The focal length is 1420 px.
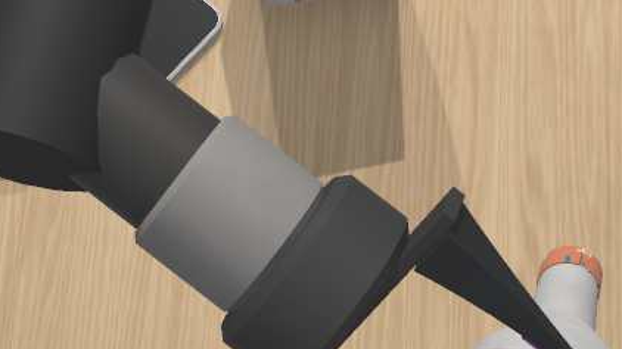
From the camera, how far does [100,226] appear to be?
78.8 centimetres

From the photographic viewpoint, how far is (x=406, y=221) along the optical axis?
0.566 meters

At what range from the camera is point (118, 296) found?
775mm

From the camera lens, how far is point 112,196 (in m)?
0.554

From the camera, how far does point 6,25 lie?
21.09 inches
